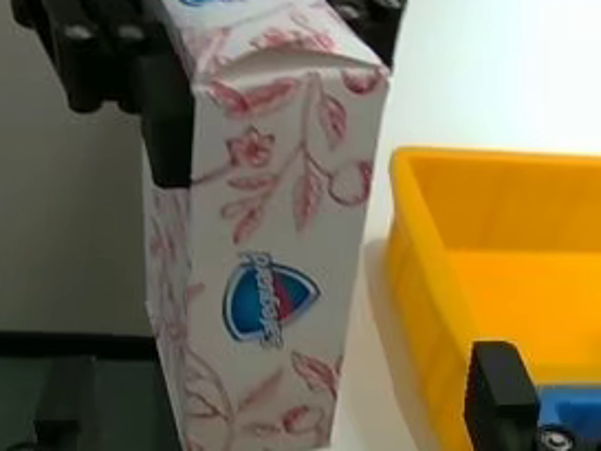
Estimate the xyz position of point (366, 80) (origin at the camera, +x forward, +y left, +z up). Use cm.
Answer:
(15.2, -1.1, 2.5)

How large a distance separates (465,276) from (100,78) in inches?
14.53

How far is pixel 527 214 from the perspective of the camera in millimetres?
513

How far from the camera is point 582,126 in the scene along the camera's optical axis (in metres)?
0.68

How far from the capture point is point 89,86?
0.571 feet

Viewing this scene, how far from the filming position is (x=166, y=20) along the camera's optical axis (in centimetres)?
16.8

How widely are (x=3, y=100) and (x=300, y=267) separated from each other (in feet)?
3.00

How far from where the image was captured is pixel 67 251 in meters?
1.16

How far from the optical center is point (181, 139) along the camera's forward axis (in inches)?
6.26

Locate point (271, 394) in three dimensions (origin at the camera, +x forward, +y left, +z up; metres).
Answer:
(0.188, 0.006, -0.037)

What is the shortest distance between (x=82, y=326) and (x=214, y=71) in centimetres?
117.0

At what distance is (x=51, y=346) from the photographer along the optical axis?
1.27 m

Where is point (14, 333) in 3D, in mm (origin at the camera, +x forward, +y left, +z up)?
(1249, 422, -159)

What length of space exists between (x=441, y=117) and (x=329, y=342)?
1.667ft

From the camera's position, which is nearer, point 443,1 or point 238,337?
point 238,337

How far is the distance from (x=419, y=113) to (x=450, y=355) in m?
0.31

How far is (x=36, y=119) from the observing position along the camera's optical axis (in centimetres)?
102.5

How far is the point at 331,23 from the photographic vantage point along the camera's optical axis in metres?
0.16

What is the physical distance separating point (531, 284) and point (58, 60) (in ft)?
1.27
